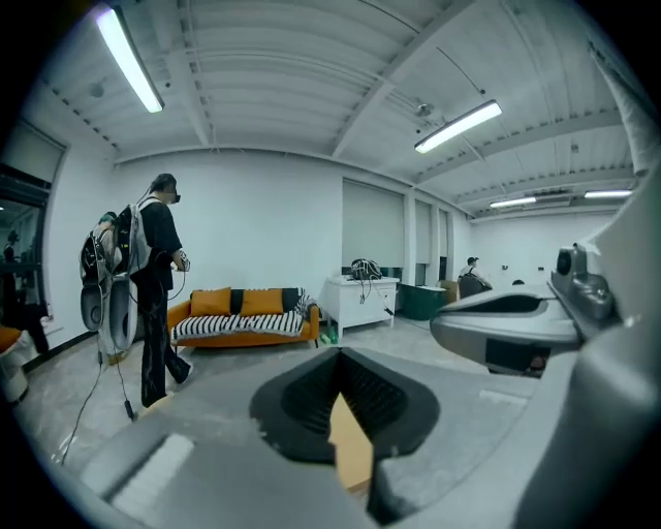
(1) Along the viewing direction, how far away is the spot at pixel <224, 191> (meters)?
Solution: 1.80 meters
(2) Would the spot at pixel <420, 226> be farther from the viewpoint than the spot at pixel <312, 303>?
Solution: Yep
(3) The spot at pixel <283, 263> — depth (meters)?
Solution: 2.19 meters
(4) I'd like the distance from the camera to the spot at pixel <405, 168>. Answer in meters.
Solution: 2.51 meters
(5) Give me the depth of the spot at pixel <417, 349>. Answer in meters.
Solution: 1.63 meters
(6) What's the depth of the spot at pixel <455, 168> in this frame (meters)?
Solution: 1.96 meters
